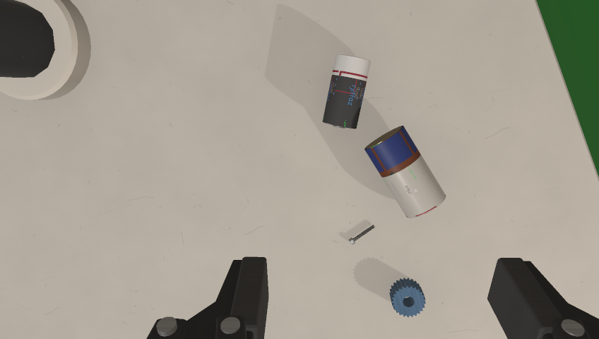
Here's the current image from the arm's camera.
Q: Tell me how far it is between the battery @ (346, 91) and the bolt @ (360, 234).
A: About 4.6 inches
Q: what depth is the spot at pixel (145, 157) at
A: About 13.6 inches
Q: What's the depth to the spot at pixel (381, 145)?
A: About 11.5 inches
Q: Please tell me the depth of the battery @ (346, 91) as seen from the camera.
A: About 11.6 inches
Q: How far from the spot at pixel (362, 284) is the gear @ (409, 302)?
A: About 1.5 inches
